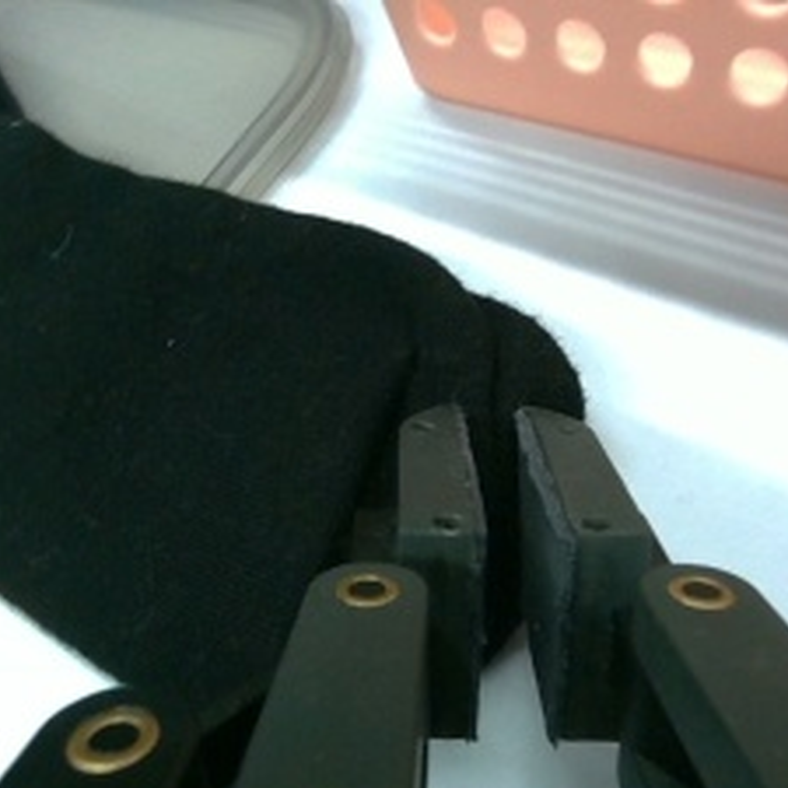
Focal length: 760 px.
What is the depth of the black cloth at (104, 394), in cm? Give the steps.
True size ~ 8.2 cm
Edge pixels: (0, 589), (212, 194)
Size in the image = sqrt((212 - 0)**2 + (589 - 194)**2) = 448 px
Depth = focal length * true size / size in the image = 760 * 8.2 / 448 = 13.9 cm
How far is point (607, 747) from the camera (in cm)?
9.7
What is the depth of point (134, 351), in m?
0.133
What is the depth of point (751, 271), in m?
0.124
